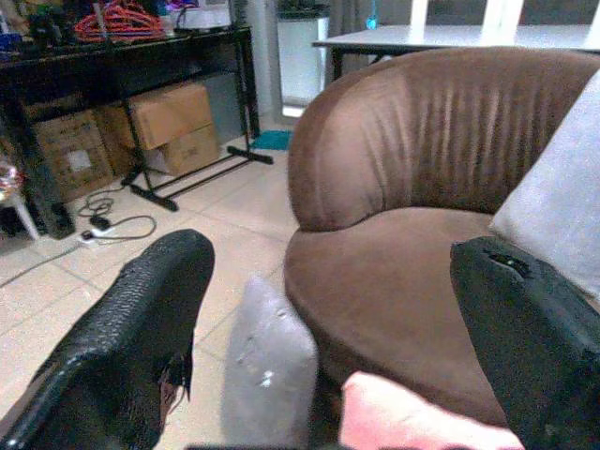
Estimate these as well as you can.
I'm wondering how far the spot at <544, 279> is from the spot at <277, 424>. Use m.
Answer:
0.704 m
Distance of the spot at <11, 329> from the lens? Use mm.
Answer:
1187 mm
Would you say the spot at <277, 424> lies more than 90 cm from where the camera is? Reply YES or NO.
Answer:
NO
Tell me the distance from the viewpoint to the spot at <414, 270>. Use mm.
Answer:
728 mm
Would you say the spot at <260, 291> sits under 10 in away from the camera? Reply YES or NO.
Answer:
NO
